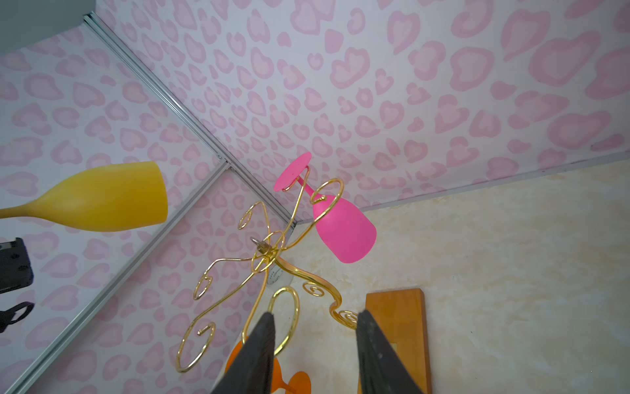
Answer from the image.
Point x=376, y=109 is how far from point x=353, y=14?
a) 184 mm b) 395 mm
a)
Estimate the distance that separates point x=308, y=147 and point x=377, y=277.
a) 409 mm b) 888 mm
a)
What's the distance to point x=377, y=277 from the camera position?
a) 1107 mm b) 535 mm
b)
How far is it from point x=341, y=142 over to point x=330, y=70?
a) 183 mm b) 97 mm c) 348 mm d) 51 mm
a)
What's the distance to point x=353, y=14 from the camera position?
a) 248 mm b) 730 mm c) 425 mm
c)
For this image, determine the depth of point x=260, y=231.
a) 1699 mm b) 2991 mm c) 965 mm
c)
